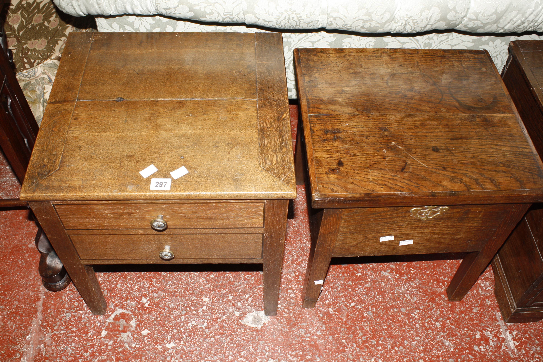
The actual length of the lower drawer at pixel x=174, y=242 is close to 13.6 in.
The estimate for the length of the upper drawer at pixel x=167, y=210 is 14.0 in.
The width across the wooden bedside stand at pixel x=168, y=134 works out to 20.2 in.
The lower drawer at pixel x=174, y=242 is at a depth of 42.6 in.
